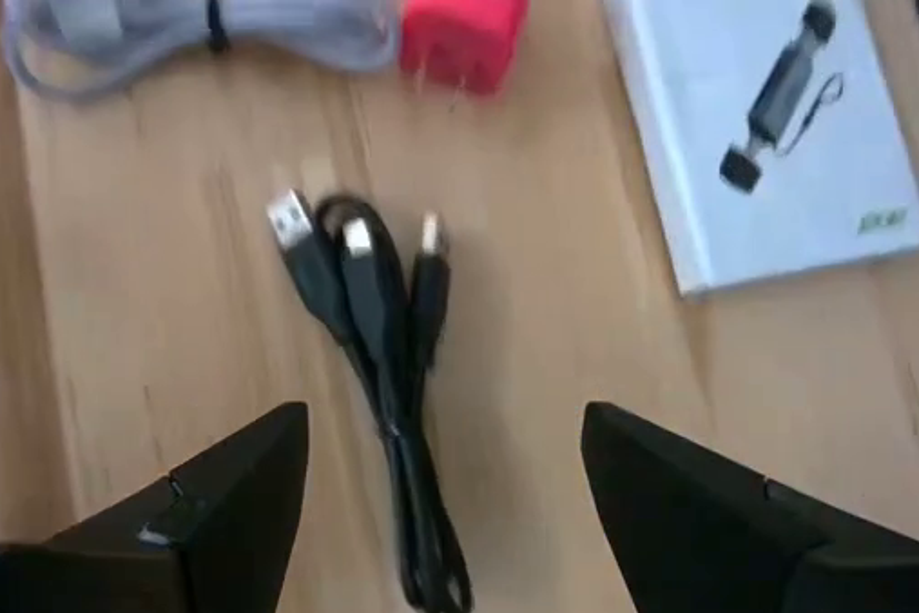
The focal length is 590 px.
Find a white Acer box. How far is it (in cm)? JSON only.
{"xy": [785, 184], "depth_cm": 18.3}
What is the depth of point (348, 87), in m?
0.181
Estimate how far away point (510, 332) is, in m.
0.178
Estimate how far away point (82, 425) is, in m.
0.158
